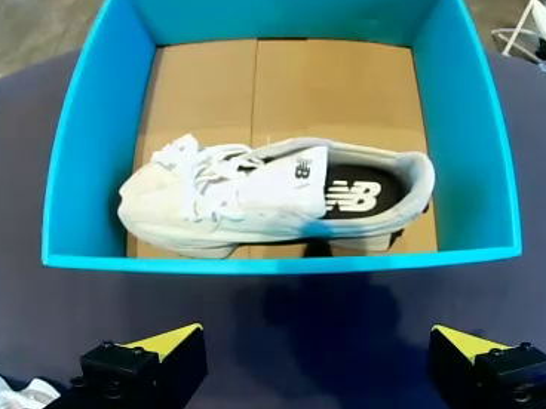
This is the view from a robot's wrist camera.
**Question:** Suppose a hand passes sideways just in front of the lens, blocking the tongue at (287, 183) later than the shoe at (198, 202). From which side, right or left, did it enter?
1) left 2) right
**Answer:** 1

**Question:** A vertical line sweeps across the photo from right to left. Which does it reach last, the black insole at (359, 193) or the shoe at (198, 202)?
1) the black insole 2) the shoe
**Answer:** 2

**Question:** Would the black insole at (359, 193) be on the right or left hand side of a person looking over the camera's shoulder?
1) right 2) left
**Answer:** 1

